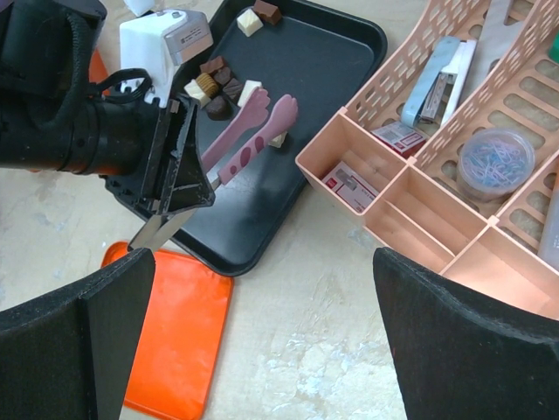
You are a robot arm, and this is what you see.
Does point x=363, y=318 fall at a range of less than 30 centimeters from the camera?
no

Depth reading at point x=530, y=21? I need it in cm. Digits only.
32.4

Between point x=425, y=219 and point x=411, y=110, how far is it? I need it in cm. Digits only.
11.3

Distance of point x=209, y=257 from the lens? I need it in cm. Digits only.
44.1

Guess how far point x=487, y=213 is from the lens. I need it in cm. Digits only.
38.1

